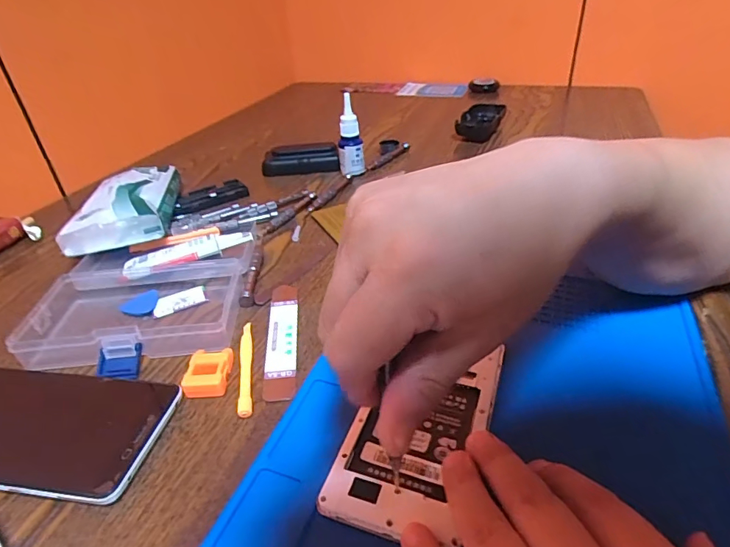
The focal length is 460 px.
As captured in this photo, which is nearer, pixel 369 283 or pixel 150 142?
pixel 369 283

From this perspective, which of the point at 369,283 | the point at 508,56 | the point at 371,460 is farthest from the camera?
the point at 508,56

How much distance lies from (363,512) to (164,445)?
124 millimetres

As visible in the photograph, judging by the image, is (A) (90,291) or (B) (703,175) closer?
(B) (703,175)

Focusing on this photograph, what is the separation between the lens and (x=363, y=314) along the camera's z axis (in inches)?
6.23

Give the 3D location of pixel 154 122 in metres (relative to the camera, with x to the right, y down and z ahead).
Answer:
(-0.514, -0.370, 1.119)

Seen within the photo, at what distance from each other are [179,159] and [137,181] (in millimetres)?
183

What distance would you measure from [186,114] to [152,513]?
106.3cm

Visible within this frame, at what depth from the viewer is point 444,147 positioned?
629 millimetres

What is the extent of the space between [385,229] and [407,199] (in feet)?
0.056

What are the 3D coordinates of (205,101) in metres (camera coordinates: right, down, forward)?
(-0.370, -0.399, 1.061)

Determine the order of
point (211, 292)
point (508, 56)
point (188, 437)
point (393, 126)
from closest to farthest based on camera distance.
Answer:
point (188, 437)
point (211, 292)
point (393, 126)
point (508, 56)

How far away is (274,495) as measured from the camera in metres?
0.224

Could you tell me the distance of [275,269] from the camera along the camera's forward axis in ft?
1.317

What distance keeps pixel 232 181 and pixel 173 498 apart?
392 millimetres

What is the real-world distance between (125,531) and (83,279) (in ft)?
0.755

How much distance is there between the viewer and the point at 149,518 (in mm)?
224

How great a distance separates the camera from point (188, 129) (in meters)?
1.175

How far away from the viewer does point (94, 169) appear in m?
1.189

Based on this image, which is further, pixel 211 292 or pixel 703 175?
pixel 211 292

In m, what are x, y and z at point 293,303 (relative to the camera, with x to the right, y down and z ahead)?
(-0.056, 0.023, 0.357)

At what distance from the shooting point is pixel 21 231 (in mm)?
477

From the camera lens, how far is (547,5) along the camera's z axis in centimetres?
95.9
